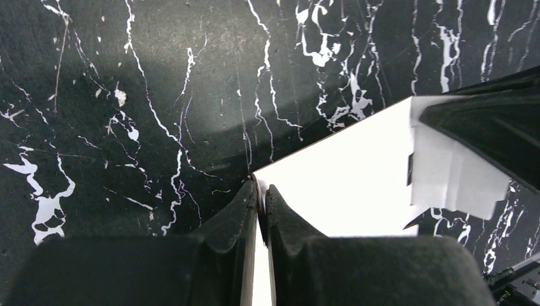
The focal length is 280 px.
Which has the lower depth value, the spot at [360, 135] or the spot at [135, 267]? the spot at [135, 267]
Which has the lower depth value, the spot at [135, 137] or the spot at [276, 130]? the spot at [135, 137]
How far away does the spot at [243, 169] sit from the point where this was shot? Use centimeters. approx. 19.5 cm
The spot at [243, 169] from the spot at [288, 94], distance? Use centimeters. approx. 6.1 cm
distance from camera to the spot at [288, 94]? Use centimeters. approx. 19.2 cm
